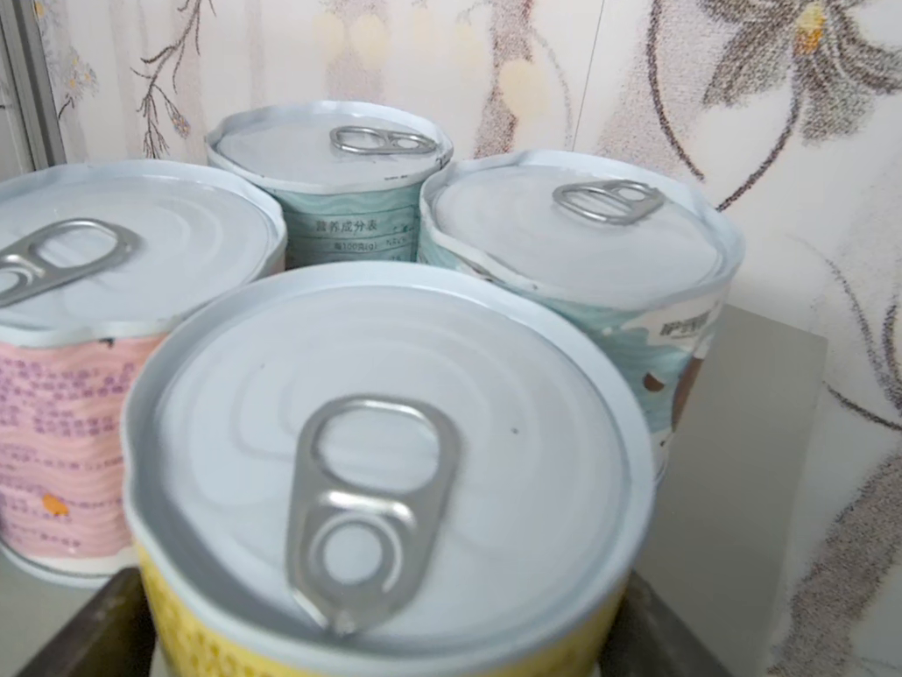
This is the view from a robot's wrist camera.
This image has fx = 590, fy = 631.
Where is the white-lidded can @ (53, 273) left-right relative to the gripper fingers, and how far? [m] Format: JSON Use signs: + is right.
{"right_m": -0.060}
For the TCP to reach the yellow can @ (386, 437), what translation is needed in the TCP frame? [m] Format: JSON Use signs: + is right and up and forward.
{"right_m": 0.003, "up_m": 0.029, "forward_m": 0.003}
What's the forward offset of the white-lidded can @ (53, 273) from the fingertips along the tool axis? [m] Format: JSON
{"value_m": 0.041}
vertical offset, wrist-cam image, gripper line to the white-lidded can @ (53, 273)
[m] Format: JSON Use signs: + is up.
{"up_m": 0.035}
